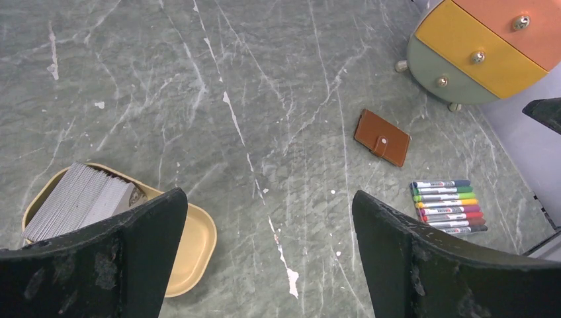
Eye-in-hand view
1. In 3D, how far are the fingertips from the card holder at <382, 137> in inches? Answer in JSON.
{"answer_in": 17}
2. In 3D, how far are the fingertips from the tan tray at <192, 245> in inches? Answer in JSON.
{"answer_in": 10}
